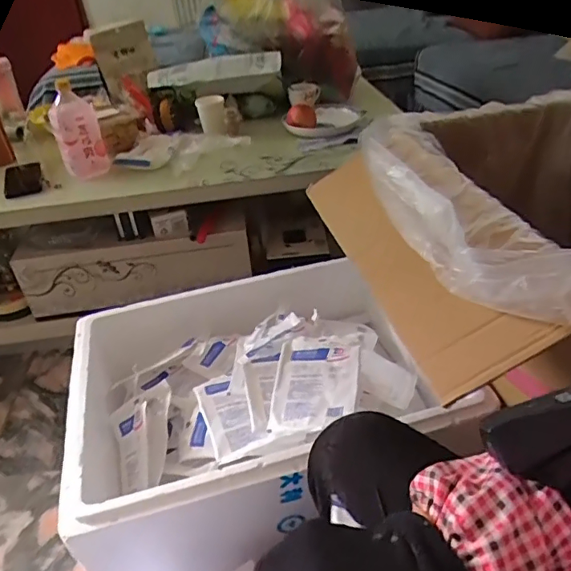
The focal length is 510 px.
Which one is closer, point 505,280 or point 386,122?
point 505,280

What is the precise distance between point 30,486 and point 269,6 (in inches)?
45.05

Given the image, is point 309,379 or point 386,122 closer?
point 309,379

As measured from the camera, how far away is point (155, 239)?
3.774 ft

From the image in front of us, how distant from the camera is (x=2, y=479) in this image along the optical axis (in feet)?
3.264

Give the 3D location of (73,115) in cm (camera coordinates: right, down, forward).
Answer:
(-43.3, -34.6, 104.8)

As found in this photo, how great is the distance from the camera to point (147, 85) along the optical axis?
1.305 metres

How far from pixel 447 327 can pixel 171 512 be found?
399mm

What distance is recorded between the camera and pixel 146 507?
61.8 cm

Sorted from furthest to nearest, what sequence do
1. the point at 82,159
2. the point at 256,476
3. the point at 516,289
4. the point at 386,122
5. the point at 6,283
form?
the point at 6,283 > the point at 82,159 > the point at 386,122 > the point at 256,476 > the point at 516,289

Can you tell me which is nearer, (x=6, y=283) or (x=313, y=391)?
(x=313, y=391)

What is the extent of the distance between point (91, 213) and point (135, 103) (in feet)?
1.043

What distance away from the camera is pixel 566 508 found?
306 mm

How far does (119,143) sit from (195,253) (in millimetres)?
312

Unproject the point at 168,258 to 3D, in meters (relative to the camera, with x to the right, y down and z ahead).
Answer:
(-0.267, -0.062, 1.176)

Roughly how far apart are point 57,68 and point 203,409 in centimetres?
169.7

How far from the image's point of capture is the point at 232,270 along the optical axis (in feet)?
3.924

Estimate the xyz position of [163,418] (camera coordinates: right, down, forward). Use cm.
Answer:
(-19.2, 20.8, 80.4)

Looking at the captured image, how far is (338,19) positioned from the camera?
4.123 ft

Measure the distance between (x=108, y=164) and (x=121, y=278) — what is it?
259 millimetres

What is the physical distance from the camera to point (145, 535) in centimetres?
63.2

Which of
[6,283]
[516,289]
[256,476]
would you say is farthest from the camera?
[6,283]

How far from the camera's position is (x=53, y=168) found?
1.404 m
